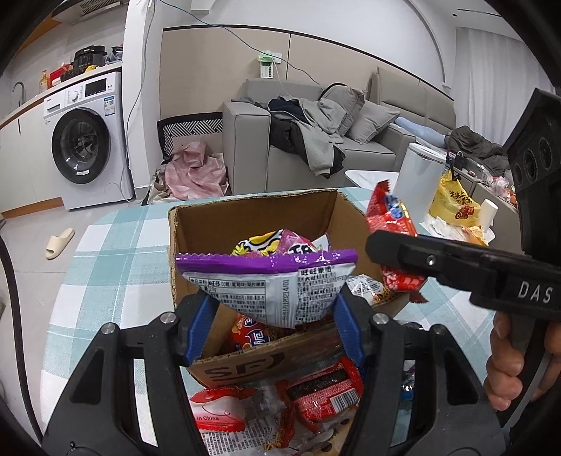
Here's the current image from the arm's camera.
Operator: Compute the depth of the sofa @ column 365, row 154 in camera coordinates. Give it in millimeters.
Robot: 1628 mm.
Operator: Compute the depth of the surface at column 268, row 275 in camera coordinates. Give it in millimeters.
Robot: 90 mm.
Operator: Compute the depth of the purple-edged white snack packet @ column 270, row 284 in camera coordinates. Give it in millimeters.
Robot: 91 mm.
Operator: Compute the depth of the yellow bag @ column 452, row 200 in camera coordinates. Give it in millimeters.
Robot: 721 mm.
Operator: Compute the depth of the checked tablecloth @ column 116, row 253 in camera coordinates. Give it in millimeters.
Robot: 323 mm.
Operator: Compute the depth of the white bin @ column 421, row 172 in camera coordinates. Give it in millimeters.
Robot: 620 mm.
Operator: Judge whether the open cardboard box @ column 252, row 214 lies more than 150 mm away from the camera.
Robot: Yes.
Operator: Range to the surface at column 149, row 107? Give it in millimeters.
Robot: 1369 mm.
